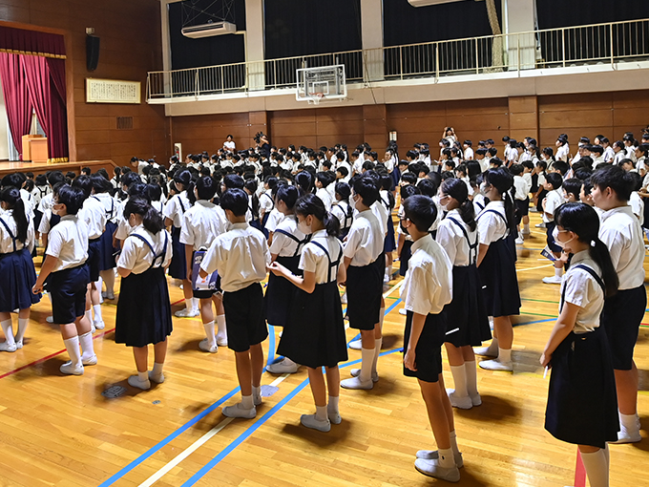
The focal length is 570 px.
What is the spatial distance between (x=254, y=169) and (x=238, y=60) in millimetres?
12135

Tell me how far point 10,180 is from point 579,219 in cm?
637

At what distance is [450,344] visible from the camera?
416 centimetres

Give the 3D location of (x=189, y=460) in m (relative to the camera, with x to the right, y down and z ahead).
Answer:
(-0.84, 1.28, 3.69)

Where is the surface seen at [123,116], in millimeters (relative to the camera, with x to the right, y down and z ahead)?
(-6797, -4335, 18330)

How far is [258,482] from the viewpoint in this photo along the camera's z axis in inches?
138

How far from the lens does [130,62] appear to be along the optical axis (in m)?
18.5

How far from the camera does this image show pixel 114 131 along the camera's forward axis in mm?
18004

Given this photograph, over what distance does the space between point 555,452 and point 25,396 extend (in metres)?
3.79

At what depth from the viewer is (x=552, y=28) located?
14.6 metres

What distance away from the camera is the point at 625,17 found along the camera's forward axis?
14.1 m

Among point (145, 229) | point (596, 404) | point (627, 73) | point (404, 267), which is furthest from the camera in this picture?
point (627, 73)

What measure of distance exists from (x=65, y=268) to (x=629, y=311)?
4.05 metres

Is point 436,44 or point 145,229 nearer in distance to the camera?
point 145,229

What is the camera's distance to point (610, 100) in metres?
14.2

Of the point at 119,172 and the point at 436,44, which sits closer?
the point at 119,172

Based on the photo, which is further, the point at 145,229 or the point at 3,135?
the point at 3,135

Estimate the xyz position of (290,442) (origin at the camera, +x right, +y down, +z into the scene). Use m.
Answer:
(-0.24, 1.24, 3.92)

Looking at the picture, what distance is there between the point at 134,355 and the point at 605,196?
3.88 m

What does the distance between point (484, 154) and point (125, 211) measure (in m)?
8.65

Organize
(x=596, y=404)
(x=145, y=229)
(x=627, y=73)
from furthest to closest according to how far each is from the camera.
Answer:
1. (x=627, y=73)
2. (x=145, y=229)
3. (x=596, y=404)

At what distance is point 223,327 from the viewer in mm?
5920

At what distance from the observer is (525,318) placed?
20.6 ft
